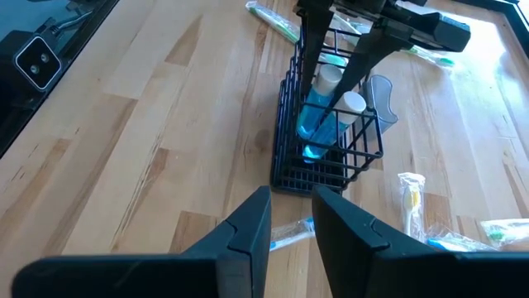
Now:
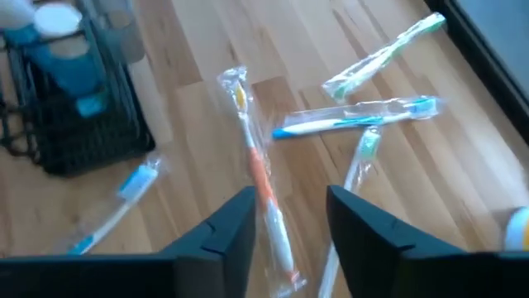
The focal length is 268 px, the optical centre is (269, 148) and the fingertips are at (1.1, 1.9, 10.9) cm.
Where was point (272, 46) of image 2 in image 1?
[444, 170]
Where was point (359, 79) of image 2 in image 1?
[521, 235]
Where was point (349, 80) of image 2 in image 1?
[509, 230]
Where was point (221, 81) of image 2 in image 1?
[400, 178]
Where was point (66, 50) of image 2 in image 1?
[342, 117]
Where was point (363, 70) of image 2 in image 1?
[526, 229]
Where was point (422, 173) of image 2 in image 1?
out of view
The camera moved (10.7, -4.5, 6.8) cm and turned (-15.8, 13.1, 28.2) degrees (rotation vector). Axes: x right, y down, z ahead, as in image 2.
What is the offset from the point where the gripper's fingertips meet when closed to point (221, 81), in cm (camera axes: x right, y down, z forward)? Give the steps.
Same point in image 1: (400, 178)
Lens distortion: small
With the camera's turn undone = (400, 178) rotated by (15.8, -13.1, -28.2) degrees = (317, 58)
Parallax in x = 317 − 221 = 96 px
Pixels from centre = 317 − 269 = 48 px
Depth = (focal length × move right − pixels from centre × move ahead) / parallax = (268 × 10.7 − 48 × 6.8) / 96 = (2867.6 − 326.4) / 96 = 2541.2 / 96 = 26.5 cm
Right of the camera = (x − centre x) × depth / focal length = (221 − 269) × 26.5 / 268 = -4.7 cm
Down from the camera = (y − centre y) × depth / focal length = (81 − 148) × 26.5 / 268 = -6.6 cm
Offset = (right, down, depth) − fingertips = (-4.7, -6.6, 26.5) − (1.1, 1.9, 10.9) = (-5.8, -8.5, 15.6) cm
Would closing now pinch that exact spot? no
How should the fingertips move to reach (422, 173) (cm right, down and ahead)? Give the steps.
Same point in image 1: out of view, so can't triangulate
Depth ≈ 27.6 cm
Right of the camera = (x − centre x) × depth / focal length = (422 − 269) × 27.6 / 268 = 15.8 cm
Down from the camera = (y − centre y) × depth / focal length = (173 − 148) × 27.6 / 268 = 2.6 cm
Offset = (right, down, depth) − fingertips = (15.8, 2.6, 27.6) − (1.1, 1.9, 10.9) = (14.7, 0.7, 16.7) cm
Would closing now pinch that exact spot? no
